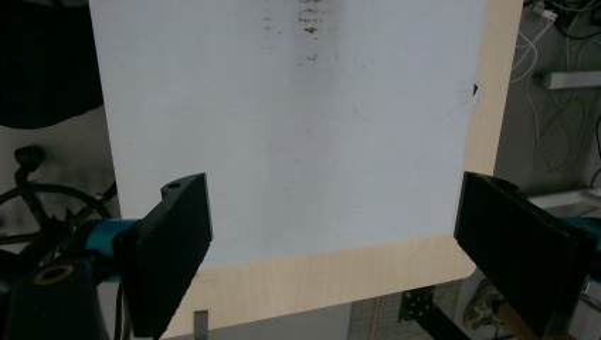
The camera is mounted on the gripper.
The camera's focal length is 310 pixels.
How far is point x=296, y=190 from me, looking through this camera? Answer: Maybe 0.428 meters.
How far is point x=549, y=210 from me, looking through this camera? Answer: Maybe 1.611 meters.
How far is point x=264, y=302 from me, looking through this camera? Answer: Maybe 0.485 meters.
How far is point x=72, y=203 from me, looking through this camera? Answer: Maybe 0.939 meters.
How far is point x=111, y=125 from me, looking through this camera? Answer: Maybe 0.346 meters.
